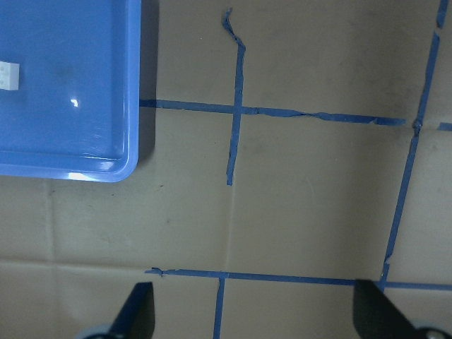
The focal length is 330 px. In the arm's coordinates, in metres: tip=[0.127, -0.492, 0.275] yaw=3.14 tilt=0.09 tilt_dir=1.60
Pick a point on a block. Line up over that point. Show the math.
Block: at (9, 75)
Where the gripper would land: (236, 174)
Error right in the picture ~ -0.275 m
Error up in the picture ~ 0.133 m
Picture right, in the arm's axes = (cos(yaw), sin(yaw)) = (cos(3.14), sin(3.14)) = (-1.000, 0.002)
Picture up, in the arm's axes = (-sin(yaw), cos(yaw)) = (-0.002, -1.000)
Move = error right * picture right + error up * picture up = -0.275 * (-1.000, 0.002) + 0.133 * (-0.002, -1.000) = (0.275, -0.134) m
New position = tip + move = (0.127, -0.492) + (0.275, -0.134) = (0.402, -0.626) m
Distance to move = sqrt(0.275**2 + (-0.134)**2) = 0.306 m
Lined up to begin with (within 0.02 m)? 0.306 >= 0.02, so no
